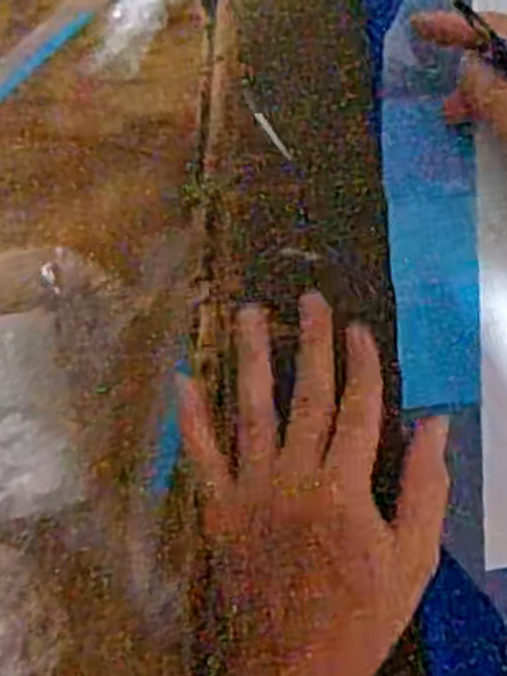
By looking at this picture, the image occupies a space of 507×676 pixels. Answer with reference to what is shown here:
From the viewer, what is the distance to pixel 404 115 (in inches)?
18.03

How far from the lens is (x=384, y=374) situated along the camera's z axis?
1.481ft

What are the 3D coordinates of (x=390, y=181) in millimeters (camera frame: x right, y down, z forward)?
(68, -77, 460)

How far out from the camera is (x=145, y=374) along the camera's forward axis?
512mm

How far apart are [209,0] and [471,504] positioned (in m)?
0.291

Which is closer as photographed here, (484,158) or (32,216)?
(484,158)

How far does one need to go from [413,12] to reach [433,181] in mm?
85

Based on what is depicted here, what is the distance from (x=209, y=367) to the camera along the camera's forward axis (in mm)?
479

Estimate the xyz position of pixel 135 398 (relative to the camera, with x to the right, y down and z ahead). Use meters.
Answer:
(-0.062, 0.032, 0.511)

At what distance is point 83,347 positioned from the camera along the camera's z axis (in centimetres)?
51.5

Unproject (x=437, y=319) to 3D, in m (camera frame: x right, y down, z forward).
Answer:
(0.090, -0.009, 0.457)

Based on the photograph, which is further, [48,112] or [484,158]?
[48,112]

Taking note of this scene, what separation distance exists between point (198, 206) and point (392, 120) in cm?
11.2

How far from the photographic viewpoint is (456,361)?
0.456m

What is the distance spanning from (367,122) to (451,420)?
0.152 meters

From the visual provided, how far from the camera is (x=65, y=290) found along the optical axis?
0.519 metres

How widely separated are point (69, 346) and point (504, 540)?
0.245 meters

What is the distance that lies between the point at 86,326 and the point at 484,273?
0.212 m

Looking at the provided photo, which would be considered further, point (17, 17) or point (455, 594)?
point (17, 17)

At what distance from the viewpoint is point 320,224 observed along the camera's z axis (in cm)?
46.8

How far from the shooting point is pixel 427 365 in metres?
0.455
